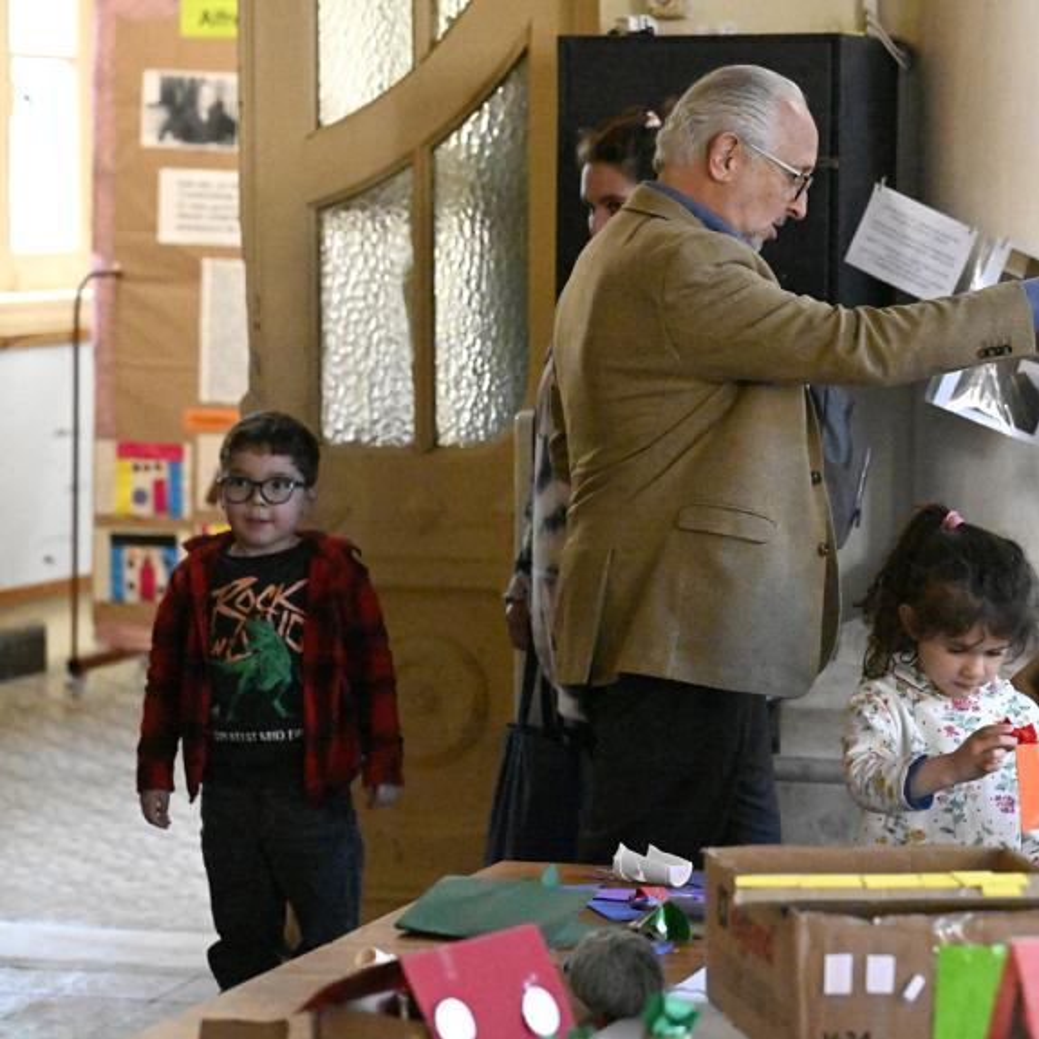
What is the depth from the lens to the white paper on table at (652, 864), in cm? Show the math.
Edges: (612, 860), (693, 871)
Physical size across the line of sight ~ 9.2 cm
Size in the image = sqrt((693 - 612)**2 + (871 - 860)**2) = 82 px
Focal length ~ 3880 px
Distance = focal length * physical size / size in the image = 3880 * 9.2 / 82 = 435.3 cm
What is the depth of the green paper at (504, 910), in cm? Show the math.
Edges: (406, 909), (589, 924)
Physical size across the line of sight ~ 19.6 cm
Size in the image = sqrt((589 - 406)**2 + (924 - 909)**2) = 184 px
Distance = focal length * physical size / size in the image = 3880 * 19.6 / 184 = 413.3 cm
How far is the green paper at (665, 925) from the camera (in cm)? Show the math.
Edges: (637, 926), (693, 926)
Physical size across the line of sight ~ 5.7 cm
Size in the image = 693 - 637 = 56 px
Distance = focal length * physical size / size in the image = 3880 * 5.7 / 56 = 394.9 cm
